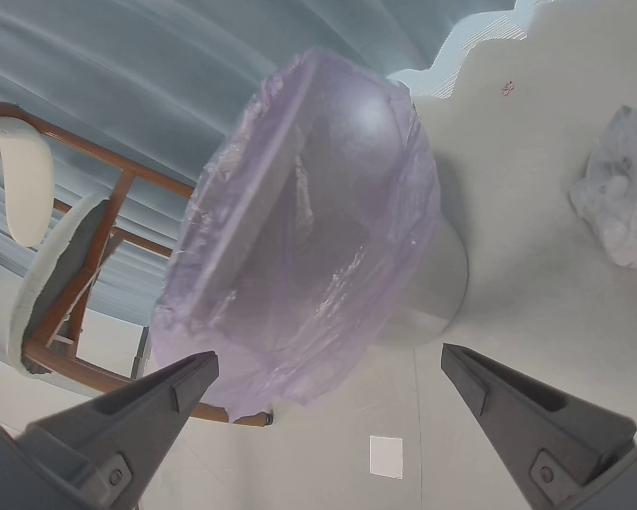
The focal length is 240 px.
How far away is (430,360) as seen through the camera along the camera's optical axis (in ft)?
0.757

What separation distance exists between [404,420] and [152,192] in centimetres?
82.3

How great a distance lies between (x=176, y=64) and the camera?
0.387 m

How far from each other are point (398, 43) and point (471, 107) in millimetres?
179

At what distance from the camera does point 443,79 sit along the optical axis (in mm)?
358

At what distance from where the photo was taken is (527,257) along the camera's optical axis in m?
0.187

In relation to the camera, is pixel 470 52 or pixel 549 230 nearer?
pixel 549 230

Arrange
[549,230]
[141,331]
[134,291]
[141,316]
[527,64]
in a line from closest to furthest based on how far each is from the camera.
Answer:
[549,230]
[527,64]
[134,291]
[141,316]
[141,331]

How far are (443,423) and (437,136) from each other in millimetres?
380

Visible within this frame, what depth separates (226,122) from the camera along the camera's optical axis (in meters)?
0.494

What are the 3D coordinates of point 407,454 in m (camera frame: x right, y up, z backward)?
(0.084, -0.199, -0.196)

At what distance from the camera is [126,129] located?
0.492 metres

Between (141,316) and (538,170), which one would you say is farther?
(141,316)

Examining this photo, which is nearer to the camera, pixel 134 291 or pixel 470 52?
pixel 470 52

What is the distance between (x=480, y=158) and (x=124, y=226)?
1.149 m

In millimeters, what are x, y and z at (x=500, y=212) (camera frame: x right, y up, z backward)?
(198, 43, -225)

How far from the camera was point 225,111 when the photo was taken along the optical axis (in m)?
0.480

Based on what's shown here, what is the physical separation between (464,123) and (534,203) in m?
0.177

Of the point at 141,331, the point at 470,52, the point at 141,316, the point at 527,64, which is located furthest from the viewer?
the point at 141,331

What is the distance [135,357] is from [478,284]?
435.2 centimetres

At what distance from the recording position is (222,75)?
1.432ft

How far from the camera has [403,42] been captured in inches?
12.49

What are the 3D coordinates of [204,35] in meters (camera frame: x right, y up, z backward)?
(-0.228, 0.413, -0.340)
